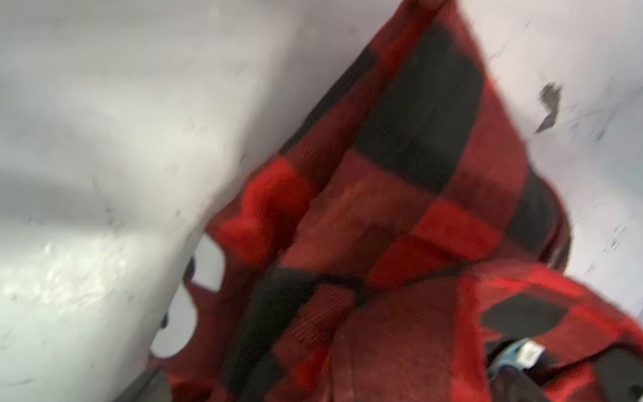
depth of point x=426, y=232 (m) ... 0.120
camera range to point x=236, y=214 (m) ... 0.122
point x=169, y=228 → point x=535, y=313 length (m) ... 0.134
